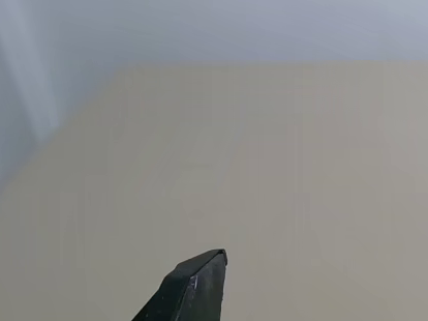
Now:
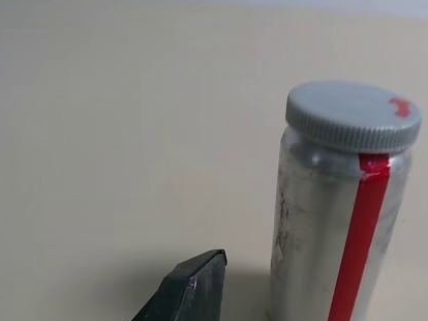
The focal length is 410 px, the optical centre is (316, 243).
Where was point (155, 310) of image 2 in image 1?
on the gripper
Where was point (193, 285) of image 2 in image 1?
on the gripper
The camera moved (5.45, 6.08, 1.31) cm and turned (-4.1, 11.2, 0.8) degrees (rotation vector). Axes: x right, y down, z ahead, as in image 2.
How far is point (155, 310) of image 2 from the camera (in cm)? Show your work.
Match in image 1: it moves with the camera, so can't triangulate
Depth ≈ 8.9 cm
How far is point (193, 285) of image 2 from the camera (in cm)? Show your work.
Match in image 1: it moves with the camera, so can't triangulate
Depth ≈ 10.0 cm
